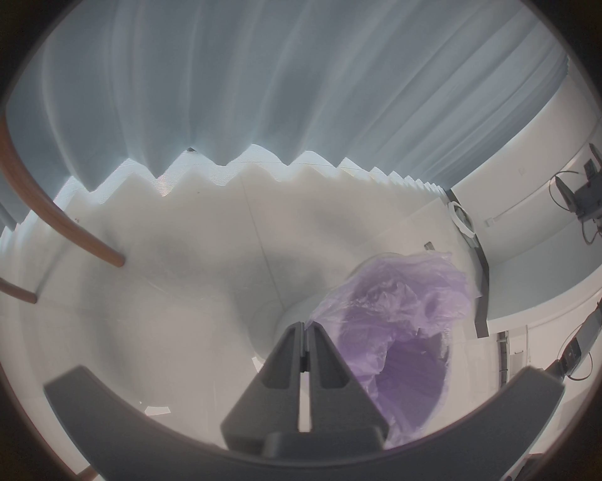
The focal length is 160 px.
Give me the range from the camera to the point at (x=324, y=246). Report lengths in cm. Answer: 46 cm.
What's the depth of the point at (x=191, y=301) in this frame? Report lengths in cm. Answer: 27 cm.
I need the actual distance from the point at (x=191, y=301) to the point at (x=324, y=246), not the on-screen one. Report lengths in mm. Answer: 350 mm.
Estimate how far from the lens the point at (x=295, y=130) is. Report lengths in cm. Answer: 40 cm.
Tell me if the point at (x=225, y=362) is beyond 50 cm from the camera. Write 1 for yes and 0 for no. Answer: 0
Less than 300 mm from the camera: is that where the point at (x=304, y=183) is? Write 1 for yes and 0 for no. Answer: 0
